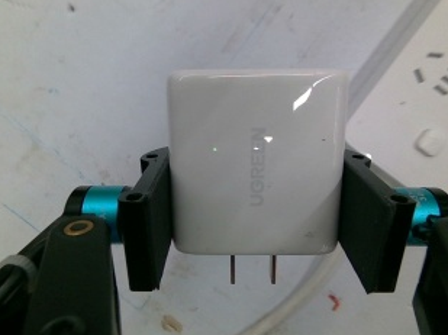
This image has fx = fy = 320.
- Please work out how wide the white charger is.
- Approximately 0.050 metres.
